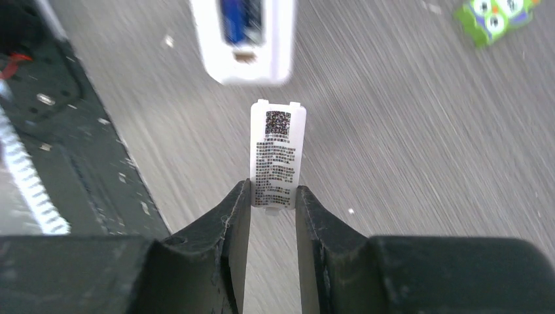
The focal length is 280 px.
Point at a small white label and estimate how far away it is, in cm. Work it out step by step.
Position in the image: (278, 120)
Edge pixels: (251, 152), (301, 157)
Size in the image = √((301 - 251)² + (157 - 152)²) = 50 px
Physical size ≈ 2.3 cm
Depth = focal length · physical size / size in the image = 280 · 2.3 / 50 = 12.9 cm
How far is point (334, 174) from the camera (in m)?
0.31
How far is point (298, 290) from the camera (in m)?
0.32
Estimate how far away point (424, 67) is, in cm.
31.0
